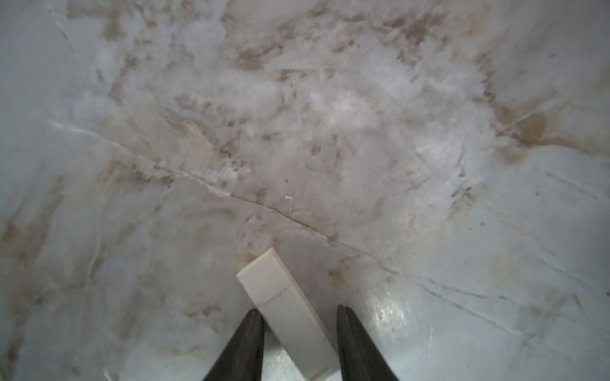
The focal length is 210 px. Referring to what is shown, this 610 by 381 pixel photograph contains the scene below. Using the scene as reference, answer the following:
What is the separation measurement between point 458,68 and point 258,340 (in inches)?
4.92

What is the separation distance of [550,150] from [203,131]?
0.136 m

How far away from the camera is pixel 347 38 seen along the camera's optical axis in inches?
3.24

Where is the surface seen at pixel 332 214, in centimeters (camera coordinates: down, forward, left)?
(0.7, 8.7, -1.2)

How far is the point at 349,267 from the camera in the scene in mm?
88

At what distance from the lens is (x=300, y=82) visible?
84 millimetres

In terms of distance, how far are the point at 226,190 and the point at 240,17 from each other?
0.063 metres

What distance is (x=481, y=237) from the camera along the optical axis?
0.280ft

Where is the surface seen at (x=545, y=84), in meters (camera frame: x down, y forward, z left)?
(-0.040, 0.081, -0.092)

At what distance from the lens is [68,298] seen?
91mm

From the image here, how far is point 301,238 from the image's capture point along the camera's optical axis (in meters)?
0.088

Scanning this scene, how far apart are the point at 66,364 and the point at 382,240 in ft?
0.476

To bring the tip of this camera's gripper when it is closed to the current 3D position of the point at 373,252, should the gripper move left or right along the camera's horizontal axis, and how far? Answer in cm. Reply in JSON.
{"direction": "right", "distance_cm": 2.9}

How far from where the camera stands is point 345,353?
0.078m

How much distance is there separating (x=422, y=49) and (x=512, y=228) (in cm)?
7.5

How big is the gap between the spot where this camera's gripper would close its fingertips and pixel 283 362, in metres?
0.018

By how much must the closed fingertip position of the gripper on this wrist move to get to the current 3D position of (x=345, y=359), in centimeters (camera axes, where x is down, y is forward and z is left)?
(0.6, -1.6, -1.6)

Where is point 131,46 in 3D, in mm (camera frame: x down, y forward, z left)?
(-55, 84, 67)

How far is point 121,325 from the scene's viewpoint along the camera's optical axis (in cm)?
9.1

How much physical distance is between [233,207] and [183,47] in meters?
0.062

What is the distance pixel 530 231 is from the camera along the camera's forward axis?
85 millimetres
